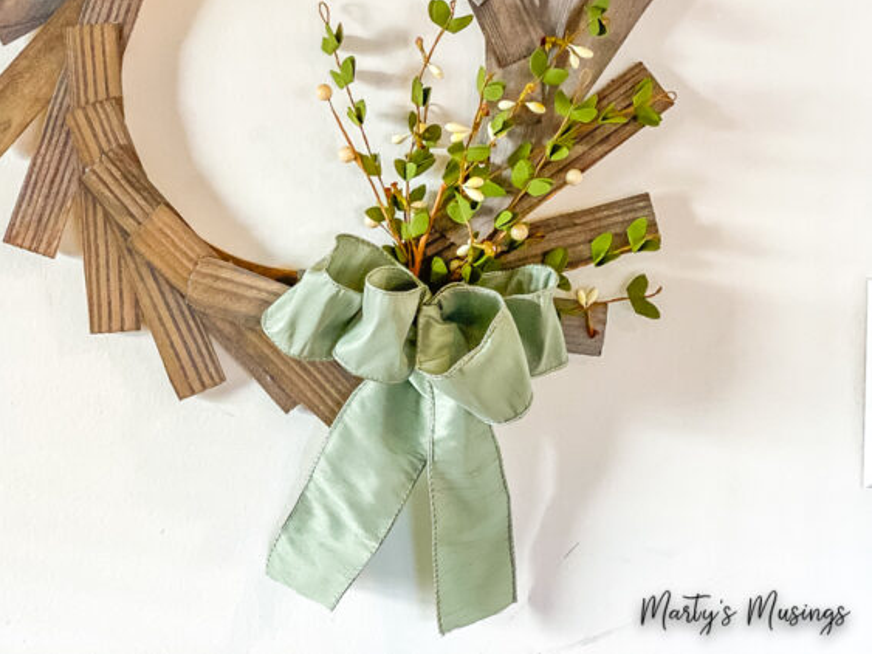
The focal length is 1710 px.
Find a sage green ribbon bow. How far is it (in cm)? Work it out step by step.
Position in the image: (414, 419)
Opposite edges: (423, 285), (439, 626)
Size in the image = sqrt((439 - 423)**2 + (626 - 285)**2) = 341 px
Physical size ~ 21.1 cm
Distance from the camera = focal length * physical size / size in the image = 1710 * 21.1 / 341 = 105.8 cm
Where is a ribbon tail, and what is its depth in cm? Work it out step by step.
Position in the image: (468, 516)
Opposite edges: (453, 402), (477, 619)
Size in the image = sqrt((477 - 453)**2 + (619 - 402)**2) = 218 px
Physical size ~ 13.7 cm
Distance from the camera = focal length * physical size / size in the image = 1710 * 13.7 / 218 = 107.5 cm
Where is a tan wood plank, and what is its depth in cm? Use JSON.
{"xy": [56, 140], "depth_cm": 106.3}
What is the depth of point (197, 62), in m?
1.09
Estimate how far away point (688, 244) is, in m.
1.17
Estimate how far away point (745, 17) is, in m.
1.17
